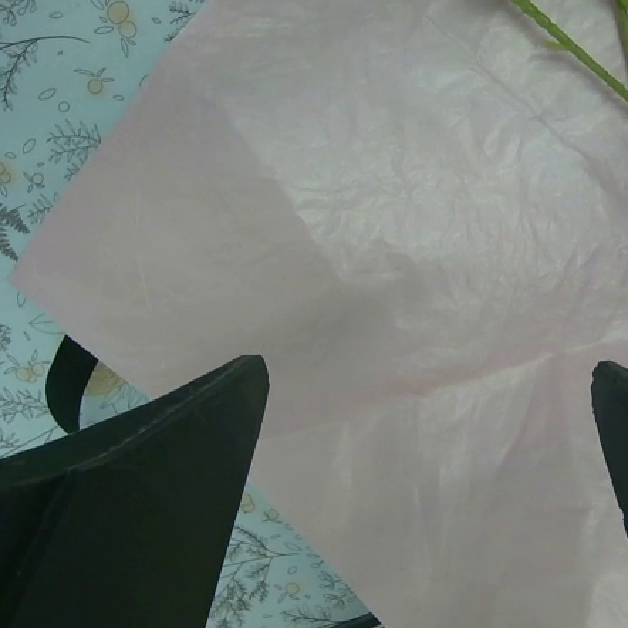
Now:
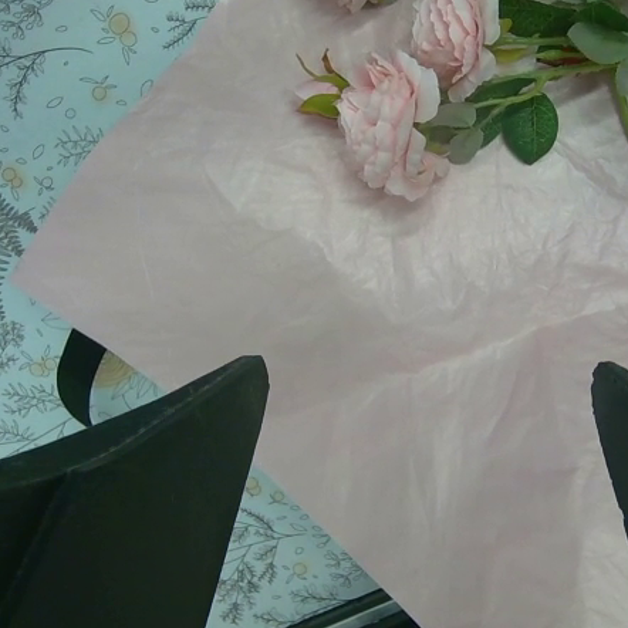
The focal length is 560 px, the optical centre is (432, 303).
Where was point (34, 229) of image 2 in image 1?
[23, 228]
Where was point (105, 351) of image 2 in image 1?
[97, 362]
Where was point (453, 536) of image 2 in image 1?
[457, 572]
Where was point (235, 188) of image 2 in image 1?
[239, 194]
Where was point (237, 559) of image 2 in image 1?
[228, 575]
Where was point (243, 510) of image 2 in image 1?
[237, 526]
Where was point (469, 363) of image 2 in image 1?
[480, 388]
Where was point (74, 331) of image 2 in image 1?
[66, 338]
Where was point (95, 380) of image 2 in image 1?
[87, 388]
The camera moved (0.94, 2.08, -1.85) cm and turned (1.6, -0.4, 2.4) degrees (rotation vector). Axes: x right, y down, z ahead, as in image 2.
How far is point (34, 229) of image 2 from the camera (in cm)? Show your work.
Match in image 1: (23, 228)
Lens distortion: too large to triangulate
Depth by eye ≈ 34.6 cm
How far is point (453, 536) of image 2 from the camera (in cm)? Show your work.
Match in image 1: (457, 572)
Lens distortion: small
Corrected for the turn = (457, 572) rotated by (-1.6, 0.4, -2.4) degrees = (473, 590)
Parallax in y = 590 - 536 = 54 px
Pixels from centre = 590 - 303 = 287 px
Depth = (focal length * move down - pixels from centre * move ahead) / parallax = (560 * 2.08 - 287 * (-1.85)) / 54 = (1164.8 - (-530.95)) / 54 = 1695.75 / 54 = 31.4 cm
